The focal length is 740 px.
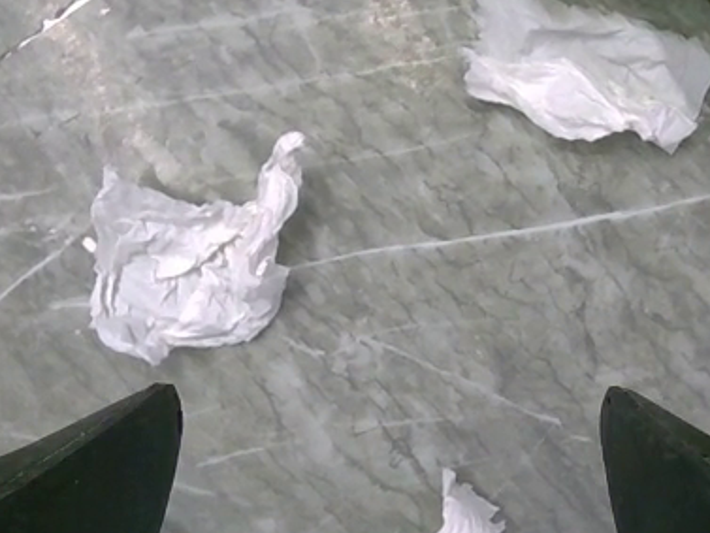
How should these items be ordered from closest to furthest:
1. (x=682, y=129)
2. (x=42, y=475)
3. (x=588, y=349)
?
1. (x=42, y=475)
2. (x=682, y=129)
3. (x=588, y=349)

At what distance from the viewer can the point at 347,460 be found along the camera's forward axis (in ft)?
1.051

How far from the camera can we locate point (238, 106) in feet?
1.039

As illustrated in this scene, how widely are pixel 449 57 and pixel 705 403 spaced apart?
0.597ft

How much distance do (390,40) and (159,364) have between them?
0.169 meters

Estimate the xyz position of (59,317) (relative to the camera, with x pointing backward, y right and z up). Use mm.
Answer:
(-330, -128, -22)

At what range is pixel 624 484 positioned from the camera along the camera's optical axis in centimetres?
13.0

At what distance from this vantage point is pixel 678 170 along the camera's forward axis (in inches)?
11.79

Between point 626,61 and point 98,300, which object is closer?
point 626,61

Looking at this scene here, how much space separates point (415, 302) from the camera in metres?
0.314

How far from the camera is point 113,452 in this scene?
0.120m

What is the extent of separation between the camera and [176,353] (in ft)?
1.071

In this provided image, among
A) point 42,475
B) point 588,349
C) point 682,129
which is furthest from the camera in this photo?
point 588,349

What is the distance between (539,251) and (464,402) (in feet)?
0.236

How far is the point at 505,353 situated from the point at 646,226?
0.079 metres

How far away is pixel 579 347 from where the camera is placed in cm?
30.7

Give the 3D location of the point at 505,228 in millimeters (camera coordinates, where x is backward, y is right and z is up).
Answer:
(-308, 63, 16)

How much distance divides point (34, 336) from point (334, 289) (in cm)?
13.3

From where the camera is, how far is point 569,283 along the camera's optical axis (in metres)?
0.307

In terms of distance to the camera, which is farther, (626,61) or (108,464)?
(626,61)

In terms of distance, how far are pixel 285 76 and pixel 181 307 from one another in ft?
0.344

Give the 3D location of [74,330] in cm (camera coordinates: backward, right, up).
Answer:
(-33.0, -12.1, -2.8)

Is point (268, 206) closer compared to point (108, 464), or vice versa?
point (108, 464)
